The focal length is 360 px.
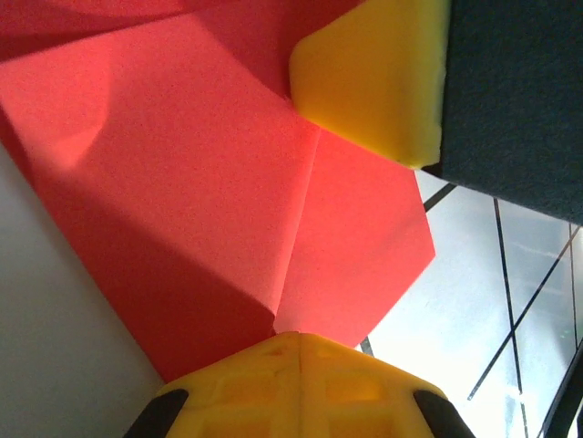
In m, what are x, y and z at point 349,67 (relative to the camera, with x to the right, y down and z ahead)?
(0.012, -0.030, 0.070)

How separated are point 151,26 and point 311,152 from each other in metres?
0.045

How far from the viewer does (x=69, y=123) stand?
2.38 inches

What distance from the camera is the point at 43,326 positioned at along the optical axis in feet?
0.199

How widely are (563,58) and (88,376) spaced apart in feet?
0.313

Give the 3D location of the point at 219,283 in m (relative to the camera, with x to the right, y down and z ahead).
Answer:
(-0.016, 0.014, 0.081)

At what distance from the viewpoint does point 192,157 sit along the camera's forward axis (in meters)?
0.074

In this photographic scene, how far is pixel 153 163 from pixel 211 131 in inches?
0.56

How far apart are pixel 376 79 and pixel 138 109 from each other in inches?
1.76

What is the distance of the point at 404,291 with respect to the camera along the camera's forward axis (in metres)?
0.126

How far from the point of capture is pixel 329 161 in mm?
98

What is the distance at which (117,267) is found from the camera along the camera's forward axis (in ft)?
0.220

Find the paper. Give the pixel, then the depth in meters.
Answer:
[183, 182], 0.074 meters

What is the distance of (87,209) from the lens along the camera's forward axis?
6.3 cm

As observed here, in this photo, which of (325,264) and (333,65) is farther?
(325,264)

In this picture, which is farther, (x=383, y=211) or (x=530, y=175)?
(x=383, y=211)

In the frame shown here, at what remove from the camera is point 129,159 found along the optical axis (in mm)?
67

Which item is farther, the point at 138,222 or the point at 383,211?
the point at 383,211
